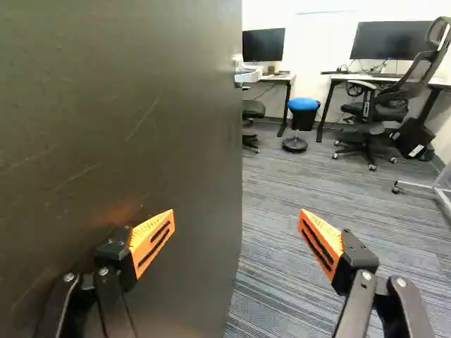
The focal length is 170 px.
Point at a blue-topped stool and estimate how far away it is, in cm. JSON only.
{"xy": [304, 108], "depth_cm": 175.6}
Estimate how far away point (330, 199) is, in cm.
142.9
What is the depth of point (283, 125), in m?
2.679
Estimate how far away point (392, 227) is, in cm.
117.4
